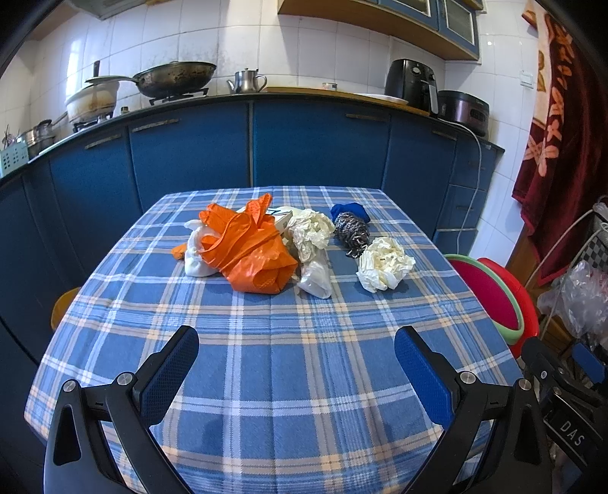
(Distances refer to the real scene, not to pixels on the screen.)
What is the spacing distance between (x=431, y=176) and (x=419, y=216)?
18.7cm

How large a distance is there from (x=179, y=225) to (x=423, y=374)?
40.8 cm

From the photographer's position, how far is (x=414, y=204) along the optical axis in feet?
2.90

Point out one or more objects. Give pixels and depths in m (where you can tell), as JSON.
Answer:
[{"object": "orange bag", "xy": [247, 251], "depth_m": 0.225}, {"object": "clear wrapper", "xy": [316, 276]}, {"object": "plaid counter", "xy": [289, 410], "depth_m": 0.150}]

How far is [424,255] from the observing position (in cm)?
32.4

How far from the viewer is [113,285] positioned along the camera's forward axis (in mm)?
239

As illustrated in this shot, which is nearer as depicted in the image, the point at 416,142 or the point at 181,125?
the point at 181,125

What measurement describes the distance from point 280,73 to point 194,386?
123.6cm

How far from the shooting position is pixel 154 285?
248 mm

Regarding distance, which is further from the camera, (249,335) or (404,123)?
(404,123)

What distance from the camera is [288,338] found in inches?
8.08

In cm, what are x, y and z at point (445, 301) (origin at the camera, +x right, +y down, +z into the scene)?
(18.0, 5.1, 24.4)

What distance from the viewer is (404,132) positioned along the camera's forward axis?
2.255 ft

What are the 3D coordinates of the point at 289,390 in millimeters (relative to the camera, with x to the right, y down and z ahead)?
(-7, 102, 164)

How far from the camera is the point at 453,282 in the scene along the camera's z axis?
275mm

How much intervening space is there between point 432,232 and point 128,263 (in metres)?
1.17

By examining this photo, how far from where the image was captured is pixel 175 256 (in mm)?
288

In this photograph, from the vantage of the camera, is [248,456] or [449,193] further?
[449,193]
